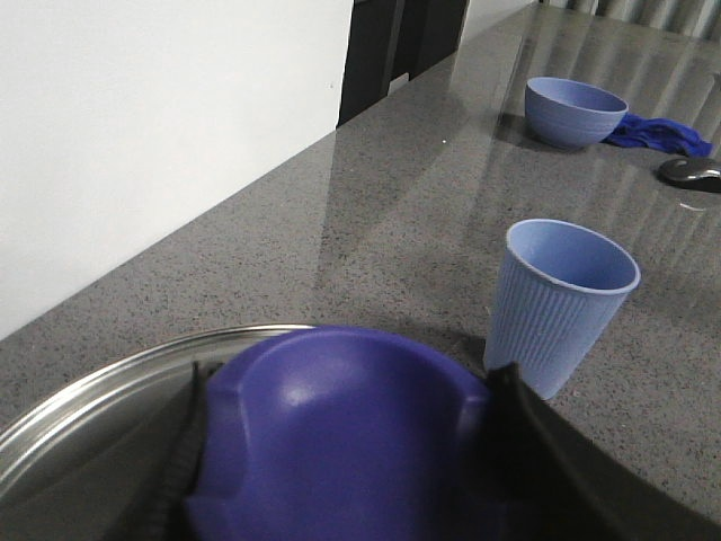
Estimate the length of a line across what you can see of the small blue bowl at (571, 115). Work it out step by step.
Physical span ≈ 12.9 cm
Edge pixels: (525, 104), (616, 125)
Apparent span = √((616 − 525)² + (125 − 104)²) = 93 px
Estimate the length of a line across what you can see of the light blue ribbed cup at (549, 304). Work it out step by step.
Physical span ≈ 7.0 cm
Edge pixels: (499, 279), (602, 332)
Apparent span = √((602 − 499)² + (332 − 279)²) = 116 px
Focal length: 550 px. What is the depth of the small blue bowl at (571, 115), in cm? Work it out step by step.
Distance = focal length × physical span / apparent span = 550 × 12.9 / 93 = 76.3 cm
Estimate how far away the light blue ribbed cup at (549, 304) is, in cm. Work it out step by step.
Distance = focal length × physical span / apparent span = 550 × 7.0 / 116 = 33.2 cm
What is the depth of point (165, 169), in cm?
44.5
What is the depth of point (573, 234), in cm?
37.9
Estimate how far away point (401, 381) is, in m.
0.12
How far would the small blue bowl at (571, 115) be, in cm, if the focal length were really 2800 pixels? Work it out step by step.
Distance = focal length × physical span / apparent span = 2800 × 12.9 / 93 = 388.4 cm
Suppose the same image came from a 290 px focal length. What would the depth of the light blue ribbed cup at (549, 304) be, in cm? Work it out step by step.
Distance = focal length × physical span / apparent span = 290 × 7.0 / 116 = 17.5 cm
